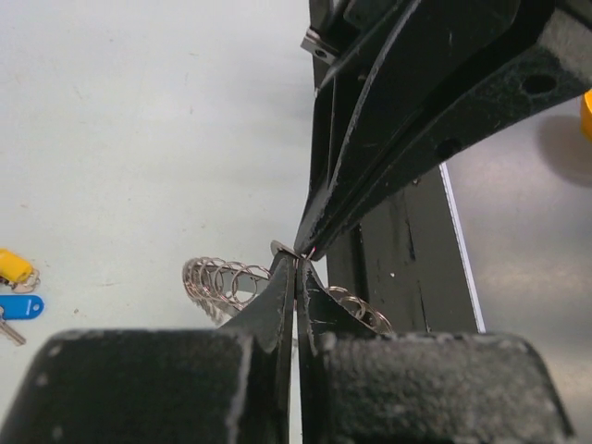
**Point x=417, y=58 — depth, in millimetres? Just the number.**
101

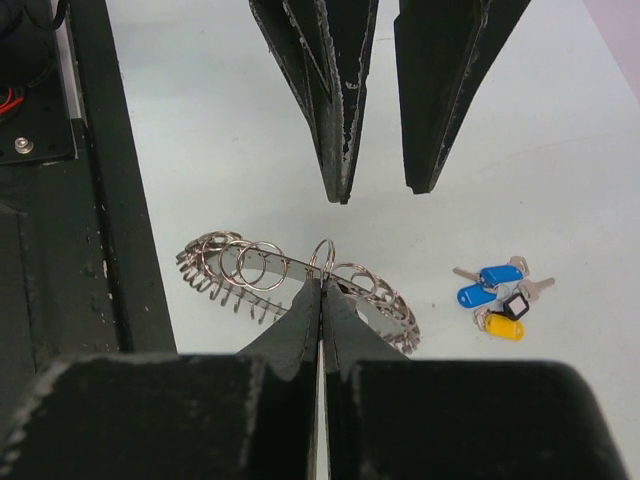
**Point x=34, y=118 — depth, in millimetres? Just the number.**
350

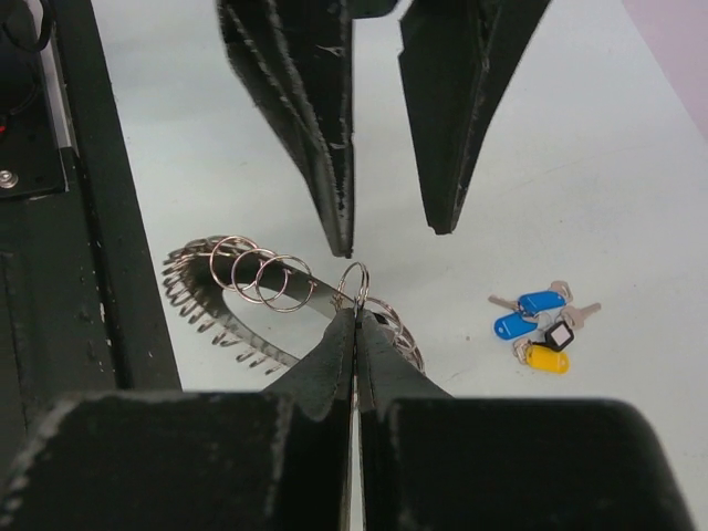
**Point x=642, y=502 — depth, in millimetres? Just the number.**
30

